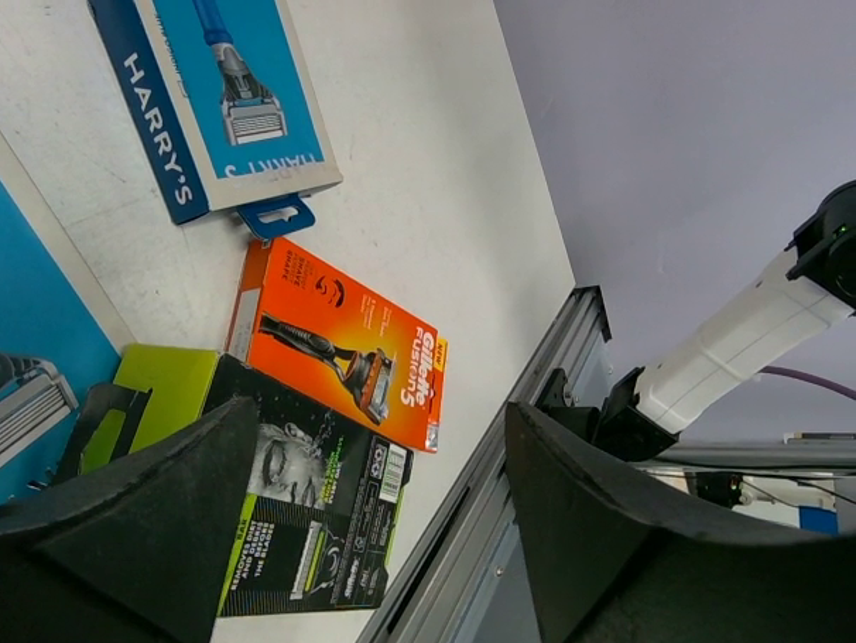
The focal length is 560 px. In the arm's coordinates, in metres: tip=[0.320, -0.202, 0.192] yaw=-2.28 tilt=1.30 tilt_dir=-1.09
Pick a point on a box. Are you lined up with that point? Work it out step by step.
Box: at (311, 328)
Going straight down, the gripper lands at: (88, 432)
Offset right in the image ≈ 0.112 m
Offset up in the image ≈ 0.069 m
Image right, in the arm's axes = (cos(yaw), sin(yaw)) = (cos(-2.28), sin(-2.28)) = (-0.651, -0.759)
Image up, in the arm's axes = (-sin(yaw), cos(yaw)) = (0.759, -0.651)
Move = offset right × image right + offset up × image up = 0.112 × (-0.651, -0.759) + 0.069 × (0.759, -0.651) = (-0.021, -0.130) m
Target = tip + move = (0.320, -0.202) + (-0.021, -0.130) = (0.299, -0.332) m
Distance to move = √((-0.021)² + (-0.130)²) = 0.132 m
Lined up (within 0.02 m)? 0.132 ≥ 0.02, so no
